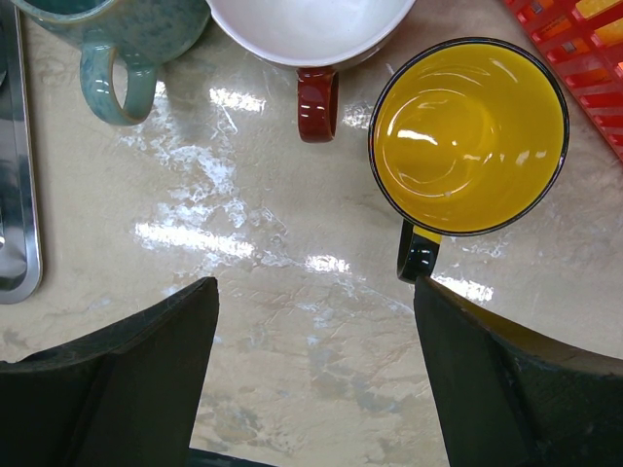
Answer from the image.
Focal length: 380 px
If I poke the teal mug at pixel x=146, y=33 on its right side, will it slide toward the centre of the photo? No
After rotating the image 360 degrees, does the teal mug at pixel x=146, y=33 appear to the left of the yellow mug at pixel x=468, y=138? Yes
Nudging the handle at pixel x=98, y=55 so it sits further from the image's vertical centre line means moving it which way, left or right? Left
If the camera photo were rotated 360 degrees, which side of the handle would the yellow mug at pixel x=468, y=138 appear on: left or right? Right
